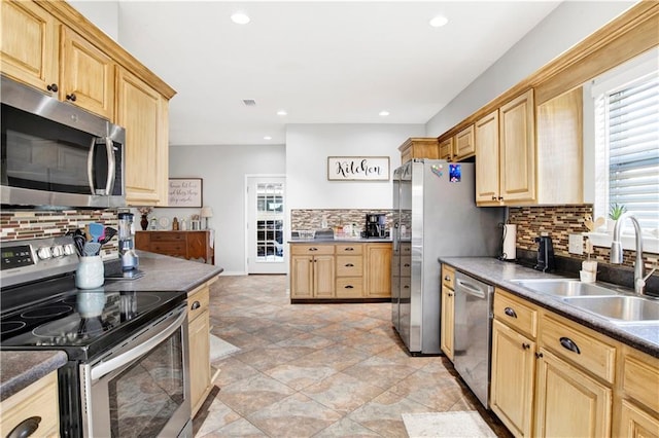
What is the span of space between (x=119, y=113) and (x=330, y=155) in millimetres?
3705

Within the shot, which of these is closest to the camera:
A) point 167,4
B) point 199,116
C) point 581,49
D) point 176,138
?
point 581,49

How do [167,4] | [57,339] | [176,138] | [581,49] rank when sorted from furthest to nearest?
[176,138] → [167,4] → [581,49] → [57,339]

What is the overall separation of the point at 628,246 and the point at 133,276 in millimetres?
2825

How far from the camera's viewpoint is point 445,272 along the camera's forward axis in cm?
294

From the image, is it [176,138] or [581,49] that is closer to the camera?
[581,49]

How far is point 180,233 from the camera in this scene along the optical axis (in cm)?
642

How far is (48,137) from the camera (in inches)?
54.6

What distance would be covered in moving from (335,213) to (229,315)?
2220 mm

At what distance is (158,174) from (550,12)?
2.97 m

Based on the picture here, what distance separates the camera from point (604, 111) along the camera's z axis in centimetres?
209

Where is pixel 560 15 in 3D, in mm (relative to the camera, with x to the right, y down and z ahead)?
(1587, -1396, 2344)

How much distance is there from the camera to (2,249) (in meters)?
1.40

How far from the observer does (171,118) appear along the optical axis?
5.14 m

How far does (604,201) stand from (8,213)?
124 inches

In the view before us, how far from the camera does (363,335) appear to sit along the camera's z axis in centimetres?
364

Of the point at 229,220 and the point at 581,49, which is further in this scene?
the point at 229,220

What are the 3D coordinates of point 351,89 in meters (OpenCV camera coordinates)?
(0.26, -1.50, 3.96)

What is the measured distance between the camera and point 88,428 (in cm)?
106

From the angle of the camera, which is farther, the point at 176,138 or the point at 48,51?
the point at 176,138

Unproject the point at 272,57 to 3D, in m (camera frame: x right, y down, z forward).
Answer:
(-0.52, -1.49, 3.13)

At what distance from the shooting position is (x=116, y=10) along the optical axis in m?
2.33

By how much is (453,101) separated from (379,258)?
2.32m
